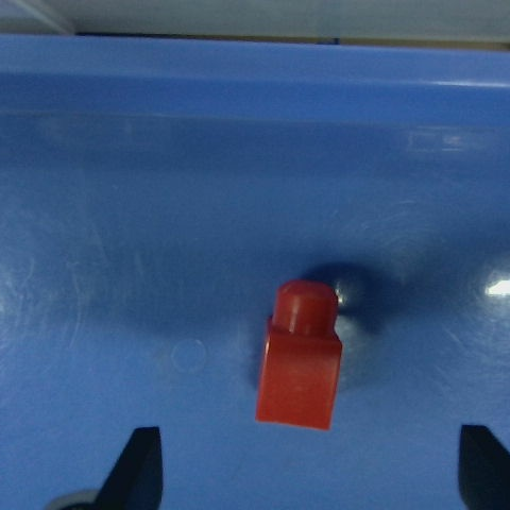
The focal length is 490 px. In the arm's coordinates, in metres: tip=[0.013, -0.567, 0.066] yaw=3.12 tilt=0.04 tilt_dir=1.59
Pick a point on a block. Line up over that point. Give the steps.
Block: pixel (299, 360)
Going straight down, the gripper lands at: (306, 394)
Gap right in the picture ≈ -0.003 m
Gap up in the picture ≈ 0.014 m
Picture right, in the arm's axes = (cos(yaw), sin(yaw)) = (cos(3.12), sin(3.12)) = (-1.000, 0.022)
Picture up, in the arm's axes = (-sin(yaw), cos(yaw)) = (-0.022, -1.000)
Move = gap right × picture right + gap up × picture up = -0.003 × (-1.000, 0.022) + 0.014 × (-0.022, -1.000) = (0.003, -0.014) m
Target = tip + move = (0.013, -0.567) + (0.003, -0.014) = (0.016, -0.581) m
Length of the move = √(0.003² + (-0.014)²) = 0.014 m
Lined up before moving (within 0.02 m)? 0.014 < 0.02, so yes
